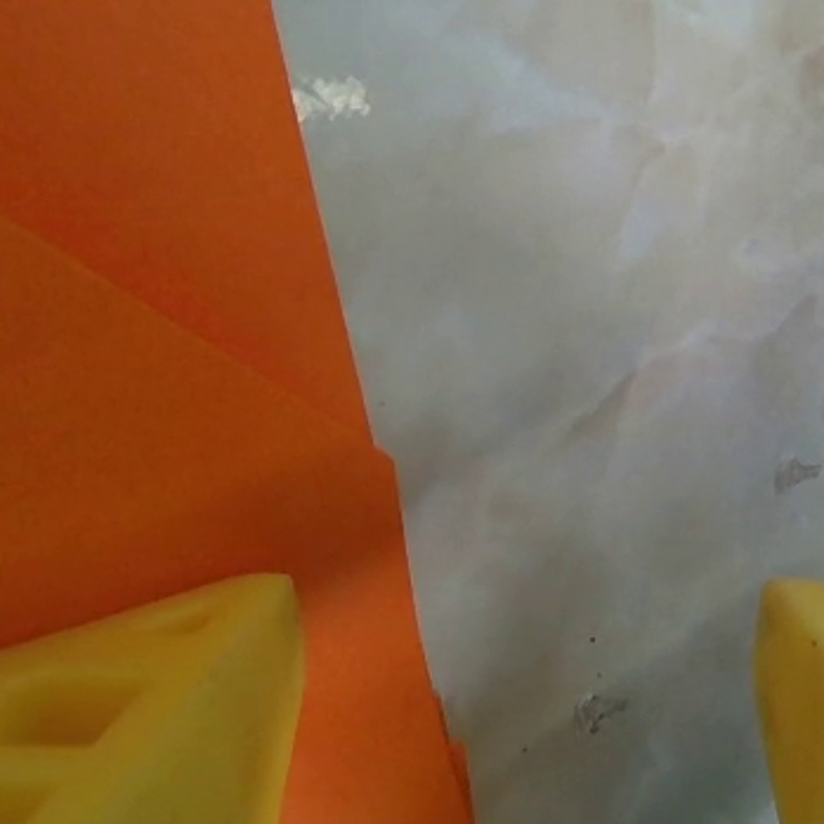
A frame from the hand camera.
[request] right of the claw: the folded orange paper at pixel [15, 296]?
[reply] no
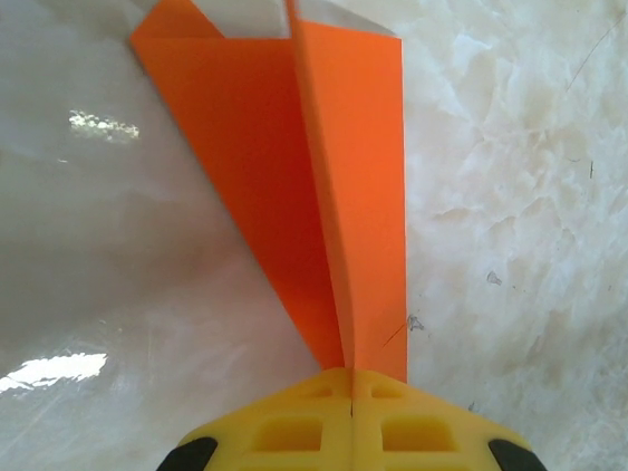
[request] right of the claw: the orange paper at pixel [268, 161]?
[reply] no
